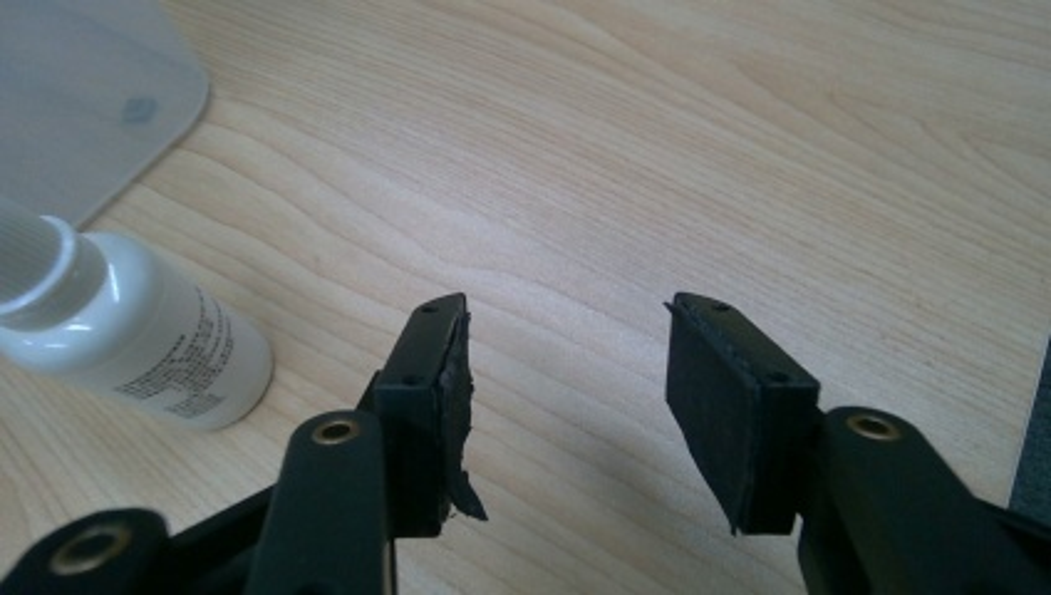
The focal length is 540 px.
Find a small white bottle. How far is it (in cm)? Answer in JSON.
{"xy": [115, 328], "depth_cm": 10.1}
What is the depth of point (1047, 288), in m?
0.138
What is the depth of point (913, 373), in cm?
13.1
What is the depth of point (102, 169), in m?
0.173
